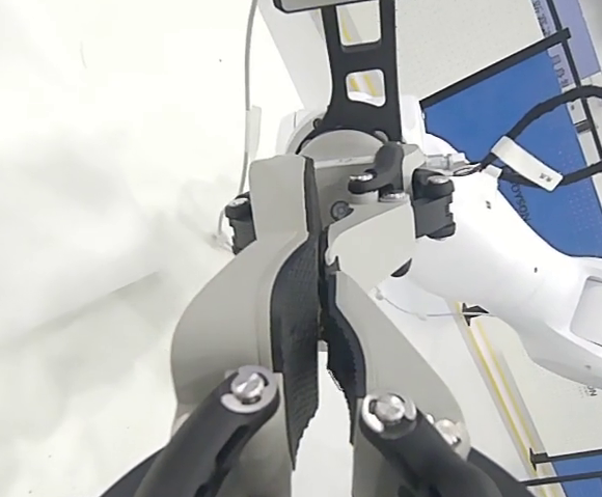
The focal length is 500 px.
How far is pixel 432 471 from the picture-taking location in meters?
0.072

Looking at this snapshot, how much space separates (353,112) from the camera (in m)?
0.254

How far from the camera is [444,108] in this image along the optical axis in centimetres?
291.0

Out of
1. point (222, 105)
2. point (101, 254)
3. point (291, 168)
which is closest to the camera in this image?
point (291, 168)

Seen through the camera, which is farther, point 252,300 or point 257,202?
point 257,202

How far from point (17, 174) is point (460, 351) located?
10.694ft

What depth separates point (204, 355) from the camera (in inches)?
3.91

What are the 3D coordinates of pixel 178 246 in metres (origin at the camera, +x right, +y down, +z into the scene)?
(-0.094, -0.001, 0.386)

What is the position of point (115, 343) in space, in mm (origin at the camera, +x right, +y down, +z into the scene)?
(-115, 60, 310)

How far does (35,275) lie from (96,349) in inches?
2.14

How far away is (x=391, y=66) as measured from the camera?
0.245 m

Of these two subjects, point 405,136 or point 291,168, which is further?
point 405,136

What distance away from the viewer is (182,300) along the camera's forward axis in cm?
37.3

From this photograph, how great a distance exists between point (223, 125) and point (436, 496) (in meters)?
0.459

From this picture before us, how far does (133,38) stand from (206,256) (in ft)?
0.601

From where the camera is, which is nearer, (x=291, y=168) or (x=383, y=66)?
(x=291, y=168)

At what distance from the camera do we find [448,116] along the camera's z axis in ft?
9.601

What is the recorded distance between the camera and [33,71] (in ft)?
1.045

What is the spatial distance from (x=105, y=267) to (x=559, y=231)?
3138 mm

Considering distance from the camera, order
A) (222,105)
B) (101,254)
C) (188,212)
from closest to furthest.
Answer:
(101,254) → (188,212) → (222,105)

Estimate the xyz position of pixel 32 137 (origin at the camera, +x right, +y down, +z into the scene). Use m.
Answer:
(-0.159, -0.066, 0.303)

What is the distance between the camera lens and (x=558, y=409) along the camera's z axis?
3789 mm

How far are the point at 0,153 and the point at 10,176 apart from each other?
0.014m
